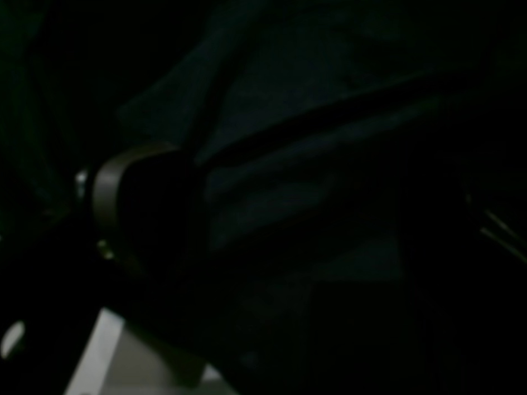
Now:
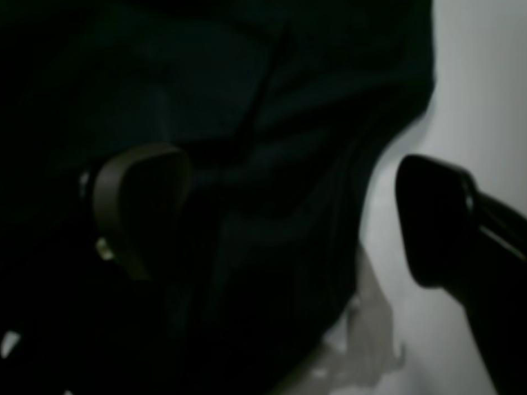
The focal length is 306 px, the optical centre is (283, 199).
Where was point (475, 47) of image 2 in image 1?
out of view
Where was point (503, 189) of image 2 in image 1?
out of view
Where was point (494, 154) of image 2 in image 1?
out of view
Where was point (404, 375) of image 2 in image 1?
out of view
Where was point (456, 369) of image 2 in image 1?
out of view
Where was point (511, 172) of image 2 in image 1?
out of view
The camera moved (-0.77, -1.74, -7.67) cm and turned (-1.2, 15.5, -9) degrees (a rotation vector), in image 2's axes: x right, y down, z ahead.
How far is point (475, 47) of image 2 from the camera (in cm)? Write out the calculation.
Same point in image 1: out of view, so can't triangulate
Depth ≈ 25.2 cm
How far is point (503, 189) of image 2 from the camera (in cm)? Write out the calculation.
Same point in image 1: out of view, so can't triangulate
Depth ≈ 25.7 cm
